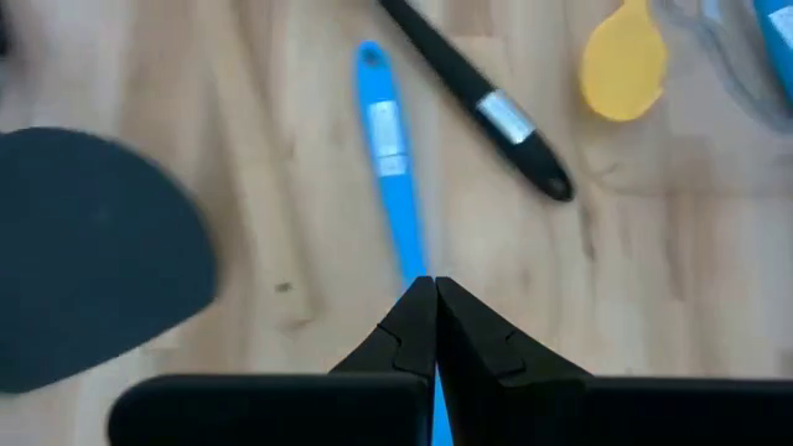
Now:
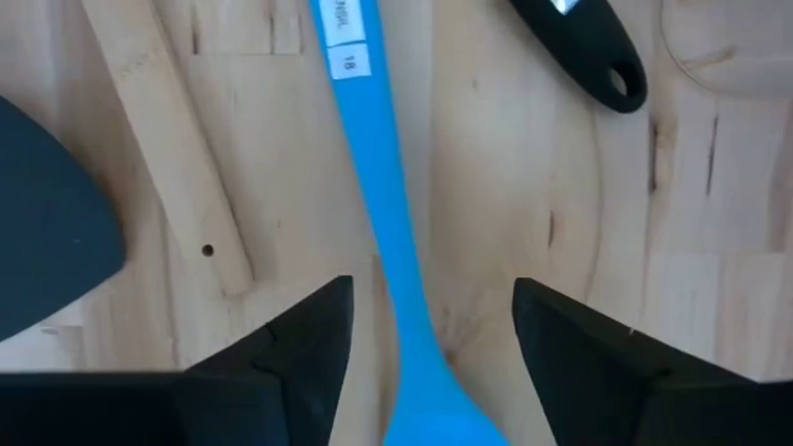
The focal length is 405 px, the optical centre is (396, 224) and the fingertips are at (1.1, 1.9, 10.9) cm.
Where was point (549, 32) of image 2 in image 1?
[514, 154]
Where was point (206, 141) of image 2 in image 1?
[291, 211]
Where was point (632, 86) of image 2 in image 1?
[567, 186]
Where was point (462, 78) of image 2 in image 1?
[460, 185]
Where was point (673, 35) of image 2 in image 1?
[588, 158]
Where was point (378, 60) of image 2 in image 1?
[408, 166]
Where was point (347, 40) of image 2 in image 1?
[389, 153]
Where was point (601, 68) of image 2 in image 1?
[547, 175]
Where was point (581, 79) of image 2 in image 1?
[536, 181]
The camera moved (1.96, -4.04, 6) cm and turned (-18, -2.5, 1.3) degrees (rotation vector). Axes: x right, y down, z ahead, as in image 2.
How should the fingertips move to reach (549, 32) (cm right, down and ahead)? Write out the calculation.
Match in image 1: (514, 154)
Lens distortion: small
Without the rotation = (514, 154) rotated by (18, 2.5, -1.3) degrees = (545, 5)
Disparity in y = 5 - 32 = -27 px
Pixels from centre = 5 - 224 = -219 px
Depth = (focal length · move down - pixels from centre · move ahead) / disparity = (405 · (-4.04) - (-219) · 6) / (-27) = (-1636.2 - (-1314)) / (-27) = -322.2 / (-27) = 11.9 cm
Right of the camera = (x - centre x) · depth / focal length = (549 - 396) · 11.9 / 405 = 4.5 cm
Down from the camera = (y - centre y) · depth / focal length = (32 - 224) · 11.9 / 405 = -5.6 cm
Offset = (right, down, depth) - fingertips = (4.5, -5.6, 11.9) - (1.1, 1.9, 10.9) = (3.4, -7.5, 1.0) cm
If I closed now, would that point be between the fingertips? no
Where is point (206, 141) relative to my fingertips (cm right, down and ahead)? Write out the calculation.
Match in image 1: (291, 211)
Lens distortion: small
Without the rotation = (291, 211) rotated by (18, 2.5, -1.3) degrees = (302, 81)
Disparity in x = 302 - 206 = 96 px
Pixels from centre = 302 - 396 = -94 px
Depth = (focal length · move right - pixels from centre · move ahead) / disparity = (405 · 1.96 - (-94) · 6) / 96 = (793.8 - (-564)) / 96 = 1357.8 / 96 = 14.1 cm
Right of the camera = (x - centre x) · depth / focal length = (206 - 396) · 14.1 / 405 = -6.6 cm
Down from the camera = (y - centre y) · depth / focal length = (141 - 224) · 14.1 / 405 = -2.9 cm
Offset = (right, down, depth) - fingertips = (-6.6, -2.9, 14.1) - (1.1, 1.9, 10.9) = (-7.7, -4.8, 3.2) cm
If I closed now, would that point be between the fingertips? no
